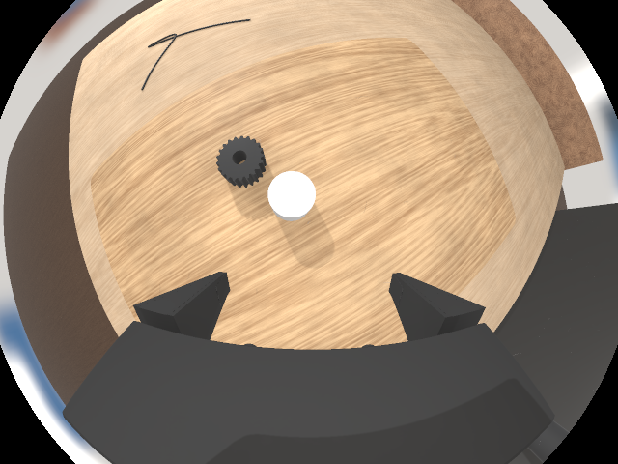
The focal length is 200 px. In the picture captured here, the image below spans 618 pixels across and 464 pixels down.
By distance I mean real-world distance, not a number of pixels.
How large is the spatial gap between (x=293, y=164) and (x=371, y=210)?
84 millimetres

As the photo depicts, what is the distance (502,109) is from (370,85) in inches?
13.36

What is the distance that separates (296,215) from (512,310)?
64.2 cm

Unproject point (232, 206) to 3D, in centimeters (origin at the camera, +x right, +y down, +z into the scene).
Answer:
(-6.8, -2.3, 17.2)

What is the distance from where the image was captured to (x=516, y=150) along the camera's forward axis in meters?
0.227

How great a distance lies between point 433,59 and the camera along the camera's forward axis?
21.1 centimetres

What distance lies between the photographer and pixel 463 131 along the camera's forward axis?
0.206m

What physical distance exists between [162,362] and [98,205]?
9.95 inches

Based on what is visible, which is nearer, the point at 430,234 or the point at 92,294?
the point at 430,234

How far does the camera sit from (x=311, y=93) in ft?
0.602

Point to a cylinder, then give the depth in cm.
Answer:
[292,195], 14.8 cm

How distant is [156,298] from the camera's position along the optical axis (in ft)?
0.212

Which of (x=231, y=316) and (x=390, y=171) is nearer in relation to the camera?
(x=231, y=316)

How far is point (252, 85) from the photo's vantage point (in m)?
0.177

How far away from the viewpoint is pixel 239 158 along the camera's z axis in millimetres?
166

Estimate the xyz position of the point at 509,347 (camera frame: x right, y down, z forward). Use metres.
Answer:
(0.473, 0.273, 0.258)

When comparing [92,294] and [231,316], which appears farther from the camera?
[92,294]

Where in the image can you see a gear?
[238,156]

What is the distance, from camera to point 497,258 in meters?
0.207
